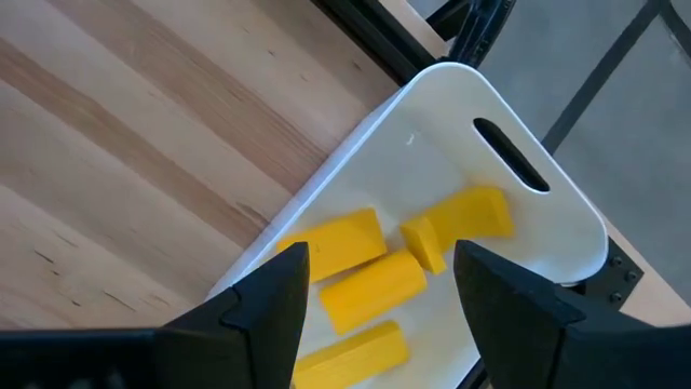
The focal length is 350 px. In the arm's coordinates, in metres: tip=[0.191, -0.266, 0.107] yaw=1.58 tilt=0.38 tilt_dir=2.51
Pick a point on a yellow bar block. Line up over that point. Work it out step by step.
Yellow bar block: pixel (347, 242)
Going straight down, the gripper lands at: (325, 214)
Offset right in the picture ≈ 0.011 m
Offset up in the picture ≈ -0.016 m
Picture right, in the arm's axes = (cos(yaw), sin(yaw)) = (cos(1.58), sin(1.58)) = (-0.009, 1.000)
Picture up, in the arm's axes = (-sin(yaw), cos(yaw)) = (-1.000, -0.009)
Move = offset right · picture right + offset up · picture up = 0.011 · (-0.009, 1.000) + (-0.016) · (-1.000, -0.009) = (0.016, 0.011) m
Goal = tip + move = (0.191, -0.266) + (0.016, 0.011) = (0.207, -0.255) m
Length of the move = √(0.016² + 0.011²) = 0.019 m
Already lined up (within 0.02 m)? 0.019 < 0.02, so yes
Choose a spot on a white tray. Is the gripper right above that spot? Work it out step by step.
White tray: pixel (414, 155)
Going straight down, the gripper lands at: (325, 214)
Offset right in the picture ≈ 0.058 m
Offset up in the picture ≈ 0.038 m
Picture right, in the arm's axes = (cos(yaw), sin(yaw)) = (cos(1.58), sin(1.58)) = (-0.009, 1.000)
Picture up, in the arm's axes = (-sin(yaw), cos(yaw)) = (-1.000, -0.009)
Move = offset right · picture right + offset up · picture up = 0.058 · (-0.009, 1.000) + 0.038 · (-1.000, -0.009) = (-0.039, 0.058) m
Goal = tip + move = (0.191, -0.266) + (-0.039, 0.058) = (0.152, -0.208) m
Length of the move = √((-0.039)² + 0.058²) = 0.070 m
Lined up (within 0.02 m)? 0.070 ≥ 0.02, so no
